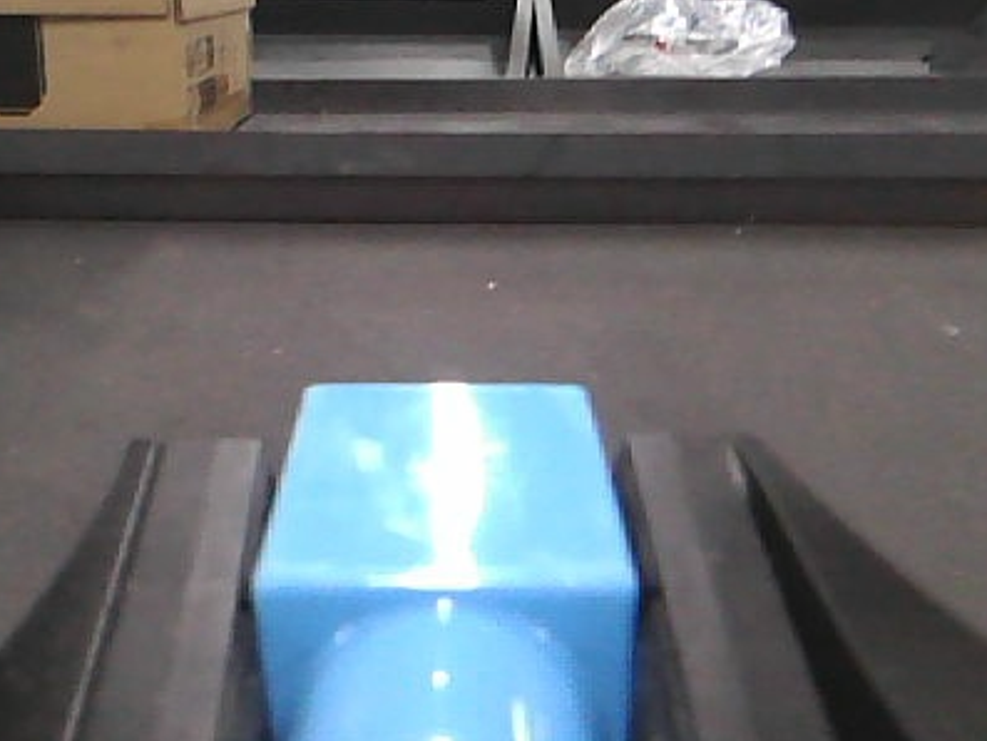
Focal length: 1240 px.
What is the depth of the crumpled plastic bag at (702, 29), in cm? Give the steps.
True span: about 26.2 cm
Edges: (591, 27), (792, 32)
Apparent span = sqrt((792 - 591)^2 + (32 - 27)^2) = 201 px
Distance = focal length * true span / apparent span = 1240 * 26.2 / 201 = 161.6 cm
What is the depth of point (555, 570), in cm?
9.0
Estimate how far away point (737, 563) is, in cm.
9.2
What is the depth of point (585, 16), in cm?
183.5
